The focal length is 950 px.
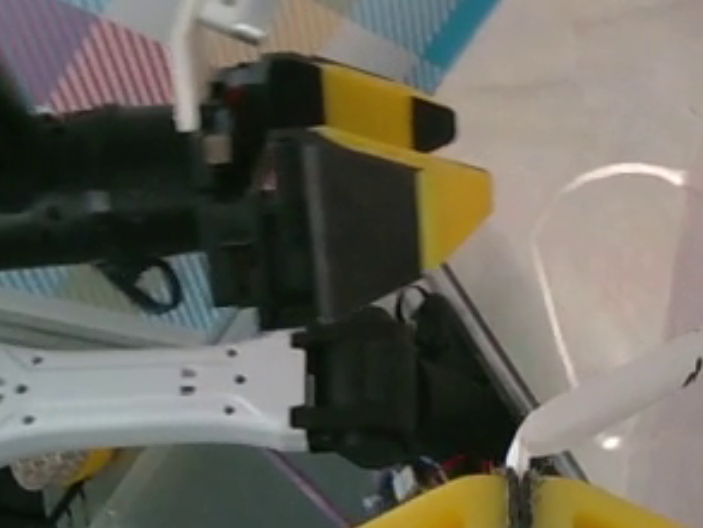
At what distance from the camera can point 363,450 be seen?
1.891ft

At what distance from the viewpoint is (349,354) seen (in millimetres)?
574

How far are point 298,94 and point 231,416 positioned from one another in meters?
0.233

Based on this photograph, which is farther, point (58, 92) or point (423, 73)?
point (423, 73)

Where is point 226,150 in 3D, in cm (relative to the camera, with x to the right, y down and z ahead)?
(-4.0, -3.8, 31.5)

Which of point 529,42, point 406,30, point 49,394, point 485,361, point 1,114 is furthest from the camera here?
point 406,30

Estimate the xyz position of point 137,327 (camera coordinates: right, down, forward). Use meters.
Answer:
(-0.179, 0.052, 0.856)

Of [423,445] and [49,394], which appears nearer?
[49,394]

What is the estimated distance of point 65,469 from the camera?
1068 mm

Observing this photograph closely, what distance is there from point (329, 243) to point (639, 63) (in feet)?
1.347

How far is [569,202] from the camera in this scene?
0.645 m

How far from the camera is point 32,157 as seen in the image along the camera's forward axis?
32.8cm

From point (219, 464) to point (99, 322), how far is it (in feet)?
0.566

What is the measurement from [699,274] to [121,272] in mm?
213

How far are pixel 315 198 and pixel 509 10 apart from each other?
51.0 centimetres

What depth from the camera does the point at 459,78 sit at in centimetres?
77.5

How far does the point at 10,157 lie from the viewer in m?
0.319

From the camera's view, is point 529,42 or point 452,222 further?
point 529,42

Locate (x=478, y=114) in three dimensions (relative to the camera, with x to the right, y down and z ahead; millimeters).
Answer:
(102, -120, 745)

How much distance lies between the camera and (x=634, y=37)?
0.633 m

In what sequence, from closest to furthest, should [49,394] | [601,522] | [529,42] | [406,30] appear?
[601,522], [49,394], [529,42], [406,30]

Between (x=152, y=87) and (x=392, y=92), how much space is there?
41.7 centimetres

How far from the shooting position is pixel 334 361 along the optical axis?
573 millimetres
